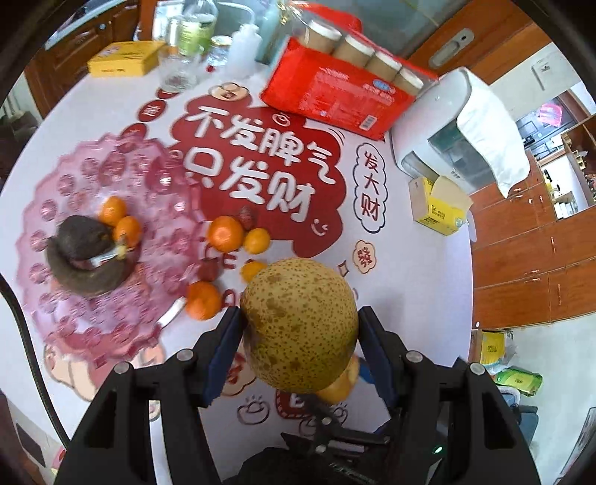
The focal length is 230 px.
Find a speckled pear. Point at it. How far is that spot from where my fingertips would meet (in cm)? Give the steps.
Where the fingertips would meet: at (296, 313), depth ≈ 13.1 cm
Speckled pear: at (299, 325), depth ≈ 9.4 cm
Ahead = object depth − fingertip depth = 9.4 − 13.1 = -3.7 cm
Right of the fingertips ≈ 0.1 cm
Down from the fingertips ≈ -0.4 cm
Total distance = √(ahead² + right² + down²) = √((-3.7)² + 0.1² + (-0.4)²) = 3.7 cm
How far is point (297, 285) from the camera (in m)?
0.103
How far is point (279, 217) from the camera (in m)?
0.338
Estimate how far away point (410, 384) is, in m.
0.065
